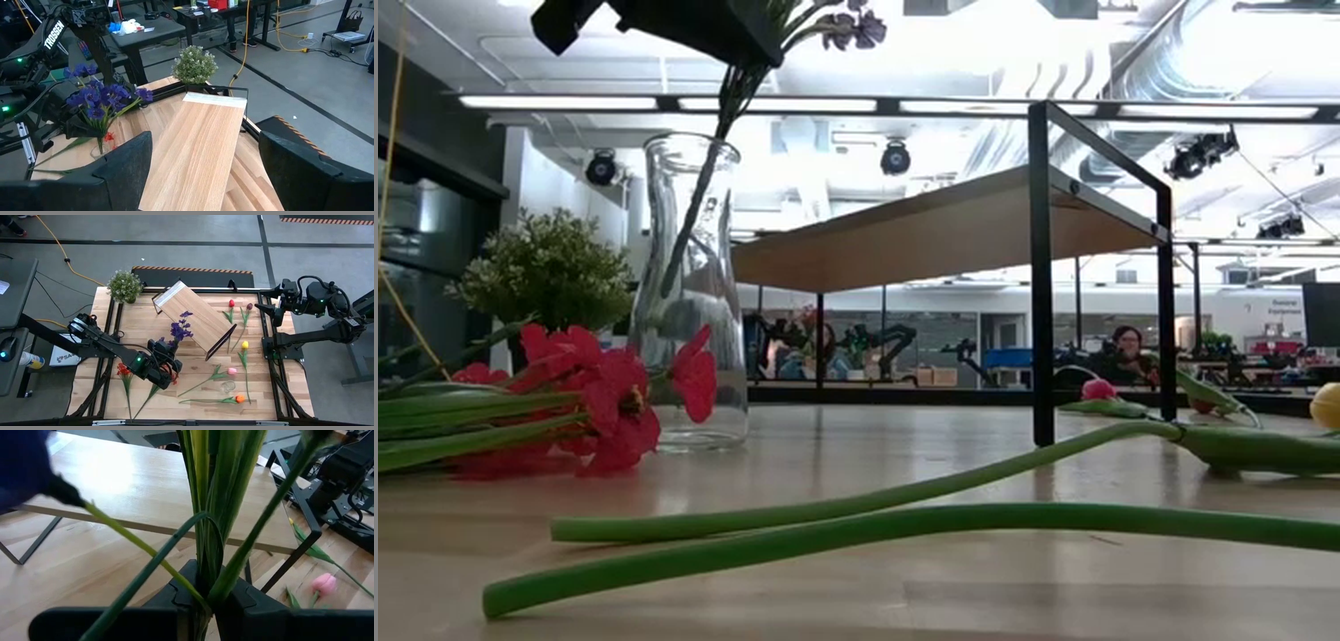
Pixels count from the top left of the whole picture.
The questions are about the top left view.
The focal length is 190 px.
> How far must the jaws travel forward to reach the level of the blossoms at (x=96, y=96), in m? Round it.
0.25 m
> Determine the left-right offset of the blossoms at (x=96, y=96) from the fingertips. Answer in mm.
193 mm to the left
